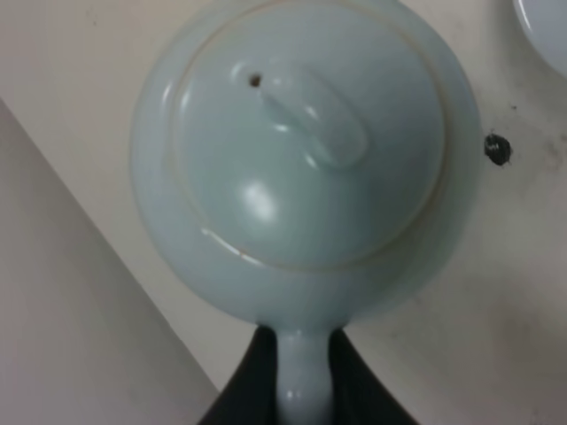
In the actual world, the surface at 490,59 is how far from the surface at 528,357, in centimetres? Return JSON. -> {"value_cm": 10.8}
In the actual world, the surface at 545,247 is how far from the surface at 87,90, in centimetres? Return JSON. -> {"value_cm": 28.9}
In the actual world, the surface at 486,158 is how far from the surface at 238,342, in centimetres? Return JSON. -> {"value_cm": 21.3}
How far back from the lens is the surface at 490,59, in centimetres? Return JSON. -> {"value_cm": 16.8}
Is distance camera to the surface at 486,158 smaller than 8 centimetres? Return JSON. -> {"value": false}
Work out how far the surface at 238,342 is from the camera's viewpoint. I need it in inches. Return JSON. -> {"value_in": 13.4}
